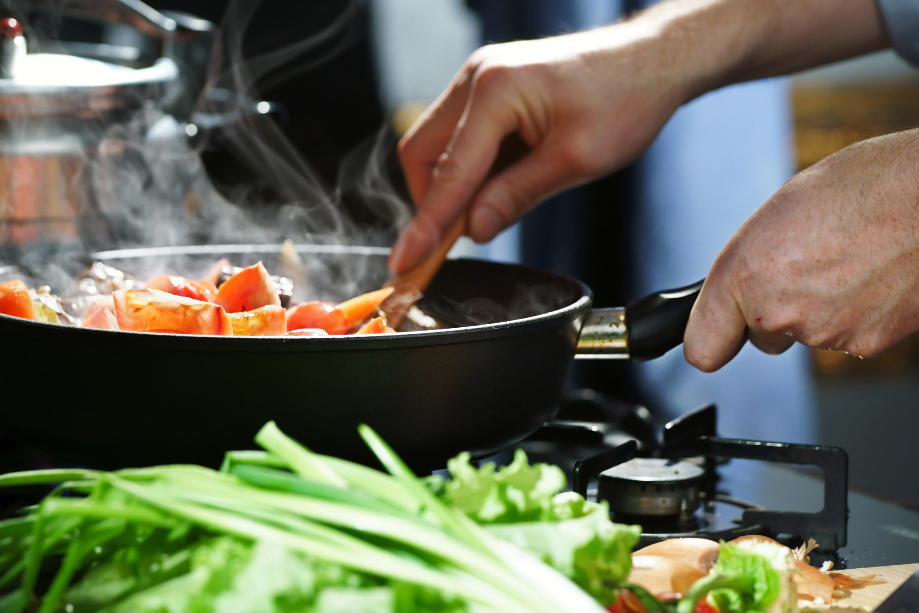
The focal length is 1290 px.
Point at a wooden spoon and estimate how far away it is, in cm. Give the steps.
Position in the image: (419, 276)
Edges: (386, 319), (466, 211)
Apparent size = √((466 - 386)² + (319 - 211)²) = 134 px
Physical size ≈ 6.9 cm
Depth = focal length × physical size / apparent size = 1290 × 6.9 / 134 = 66.4 cm
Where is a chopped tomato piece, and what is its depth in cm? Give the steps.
Position in the image: (168, 313)
Edges: (115, 305), (232, 325)
Apparent size = √((232 - 115)² + (325 - 305)²) = 119 px
Physical size ≈ 4.7 cm
Depth = focal length × physical size / apparent size = 1290 × 4.7 / 119 = 50.9 cm
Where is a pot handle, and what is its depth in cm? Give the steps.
Position in the image: (639, 326)
Edges: (575, 356), (701, 288)
Apparent size = √((701 - 575)² + (356 - 288)²) = 143 px
Physical size ≈ 6.3 cm
Depth = focal length × physical size / apparent size = 1290 × 6.3 / 143 = 56.8 cm
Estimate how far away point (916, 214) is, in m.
0.54
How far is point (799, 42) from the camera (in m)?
0.72
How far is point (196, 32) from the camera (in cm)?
81.6
